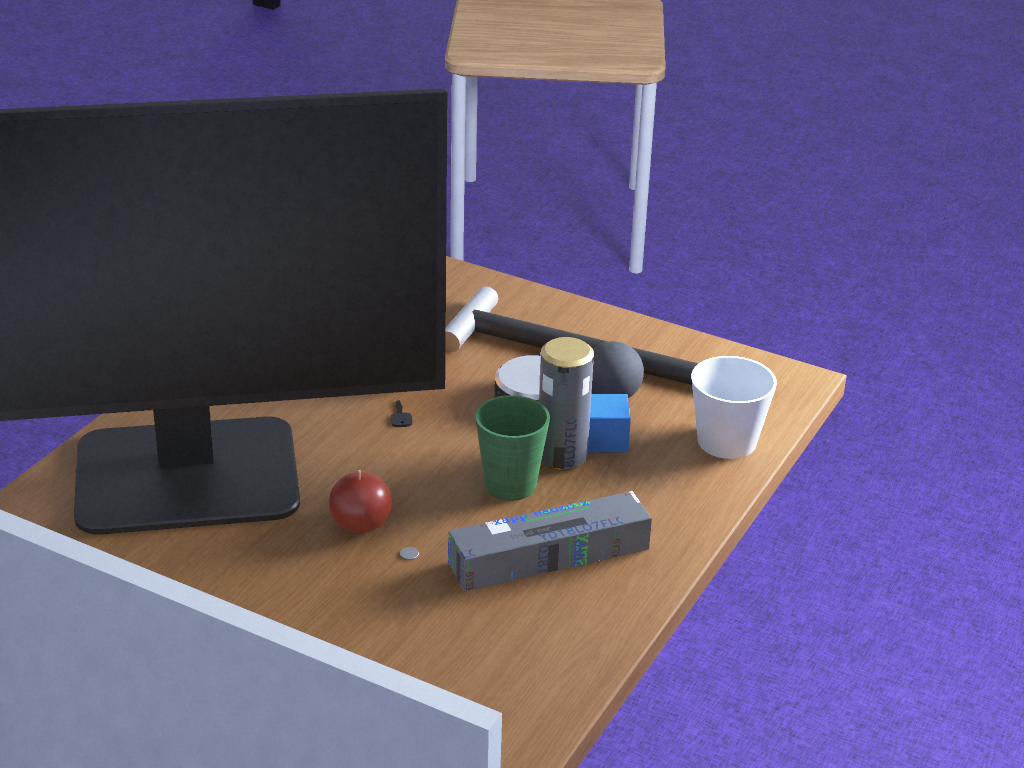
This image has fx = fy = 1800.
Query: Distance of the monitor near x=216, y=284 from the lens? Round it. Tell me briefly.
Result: Around 1.7 m.
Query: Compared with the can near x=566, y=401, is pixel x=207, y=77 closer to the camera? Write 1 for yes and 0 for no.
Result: 0
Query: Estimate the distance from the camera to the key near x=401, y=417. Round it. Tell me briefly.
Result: The camera is 1.9 m from the key near x=401, y=417.
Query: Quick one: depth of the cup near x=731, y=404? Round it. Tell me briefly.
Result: It's roughly 1.8 m from the lens.
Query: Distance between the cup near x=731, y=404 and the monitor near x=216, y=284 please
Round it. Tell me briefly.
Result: It's about 0.5 m.
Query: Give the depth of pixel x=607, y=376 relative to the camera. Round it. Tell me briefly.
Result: Somewhere near 1.9 m.
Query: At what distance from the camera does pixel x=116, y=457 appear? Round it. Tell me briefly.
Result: I'd estimate 1.8 m.
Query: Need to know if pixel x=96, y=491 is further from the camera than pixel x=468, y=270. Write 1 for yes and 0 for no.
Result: 0
